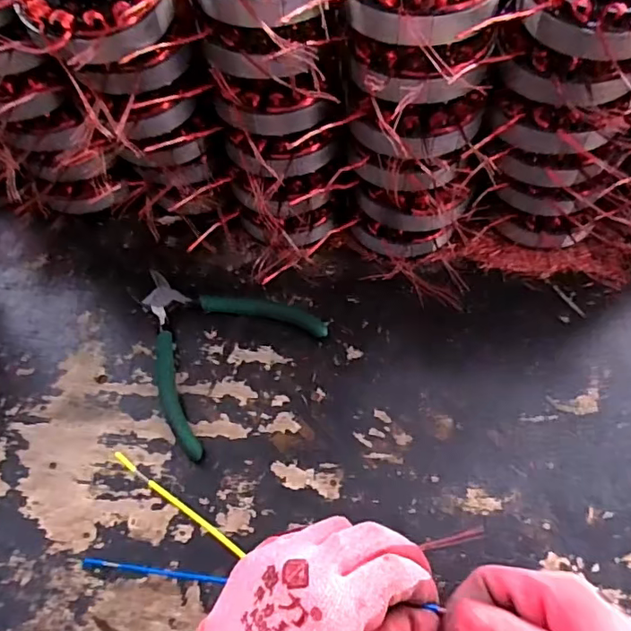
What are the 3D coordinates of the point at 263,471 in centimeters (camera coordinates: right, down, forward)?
(-3.5, 10.2, 34.5)

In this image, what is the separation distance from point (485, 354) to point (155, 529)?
25.1cm

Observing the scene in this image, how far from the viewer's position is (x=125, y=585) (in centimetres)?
31.1

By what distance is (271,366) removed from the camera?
38.6cm

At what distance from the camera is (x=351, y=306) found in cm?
40.9

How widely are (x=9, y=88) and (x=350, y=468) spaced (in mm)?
337

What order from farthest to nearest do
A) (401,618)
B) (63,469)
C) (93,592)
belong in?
(63,469), (93,592), (401,618)

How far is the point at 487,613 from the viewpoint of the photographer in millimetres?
245

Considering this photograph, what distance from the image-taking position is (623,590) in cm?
30.6

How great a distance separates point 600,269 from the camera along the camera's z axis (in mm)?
412

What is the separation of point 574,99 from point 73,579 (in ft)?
1.304

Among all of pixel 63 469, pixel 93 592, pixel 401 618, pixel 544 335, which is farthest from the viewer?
pixel 544 335

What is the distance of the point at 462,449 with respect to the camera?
0.349 metres

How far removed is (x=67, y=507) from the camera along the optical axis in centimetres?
33.5

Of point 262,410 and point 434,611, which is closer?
point 434,611

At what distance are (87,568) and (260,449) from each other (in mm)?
125

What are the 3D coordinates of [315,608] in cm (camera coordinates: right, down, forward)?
(0.0, 12.5, 22.4)

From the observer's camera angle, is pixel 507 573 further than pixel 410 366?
No

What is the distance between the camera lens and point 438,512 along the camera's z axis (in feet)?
1.082

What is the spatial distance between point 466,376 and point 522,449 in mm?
59

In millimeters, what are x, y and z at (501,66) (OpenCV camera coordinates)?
(111, -149, 326)

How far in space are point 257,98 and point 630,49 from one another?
0.684 ft

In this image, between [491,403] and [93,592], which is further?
[491,403]
